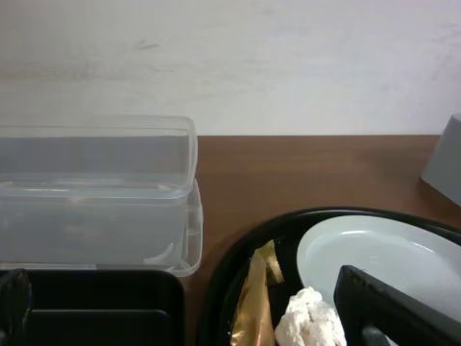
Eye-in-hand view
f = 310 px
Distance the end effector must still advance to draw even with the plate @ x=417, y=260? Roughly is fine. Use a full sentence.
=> Projected onto the approach axis, the distance from the fingertips to the plate @ x=417, y=260 comes to 18cm.
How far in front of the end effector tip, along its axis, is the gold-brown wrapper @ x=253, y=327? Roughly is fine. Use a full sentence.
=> To be level with the gold-brown wrapper @ x=253, y=327, the gripper must still advance 9cm.
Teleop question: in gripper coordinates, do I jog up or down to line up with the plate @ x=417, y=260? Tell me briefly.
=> You'd move down.
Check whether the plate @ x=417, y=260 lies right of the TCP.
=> Yep.
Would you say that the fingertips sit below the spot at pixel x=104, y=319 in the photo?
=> Nope.
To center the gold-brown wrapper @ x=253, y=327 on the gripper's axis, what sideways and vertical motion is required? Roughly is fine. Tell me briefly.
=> You'd move 5cm to the right and 14cm down.
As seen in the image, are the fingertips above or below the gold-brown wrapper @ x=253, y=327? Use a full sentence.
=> In the image, the fingertips are above the gold-brown wrapper @ x=253, y=327.
